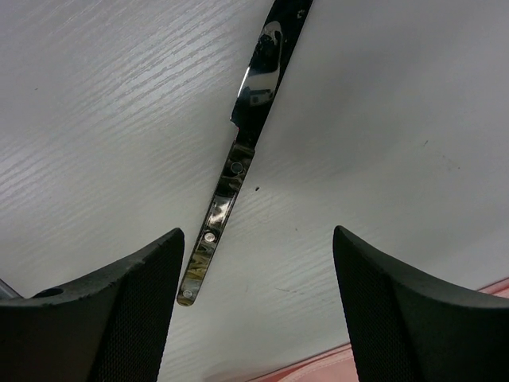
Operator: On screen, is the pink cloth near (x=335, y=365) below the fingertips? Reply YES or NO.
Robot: YES.
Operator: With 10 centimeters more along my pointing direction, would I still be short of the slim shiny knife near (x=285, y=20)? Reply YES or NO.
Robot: NO
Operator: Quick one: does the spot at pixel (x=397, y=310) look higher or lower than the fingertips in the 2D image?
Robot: The spot at pixel (x=397, y=310) is lower in the 2D image.
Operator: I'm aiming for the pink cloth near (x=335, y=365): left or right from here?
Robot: From what I can see, right.
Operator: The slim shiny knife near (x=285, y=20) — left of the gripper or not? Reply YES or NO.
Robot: NO
